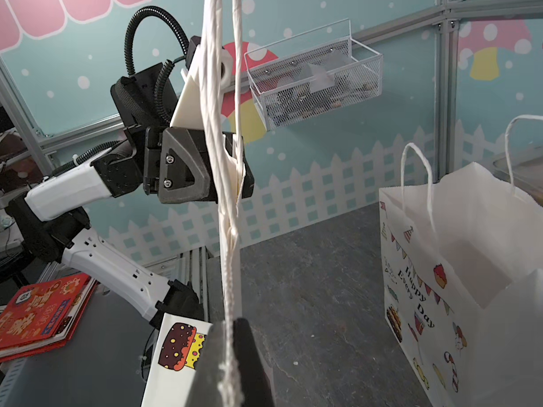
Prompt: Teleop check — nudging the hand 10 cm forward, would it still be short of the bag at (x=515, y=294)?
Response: yep

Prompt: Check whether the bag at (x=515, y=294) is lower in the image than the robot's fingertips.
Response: nope

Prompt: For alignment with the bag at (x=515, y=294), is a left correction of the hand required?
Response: nope

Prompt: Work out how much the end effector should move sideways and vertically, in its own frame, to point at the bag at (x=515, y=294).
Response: 26.2 cm right / 12.4 cm down

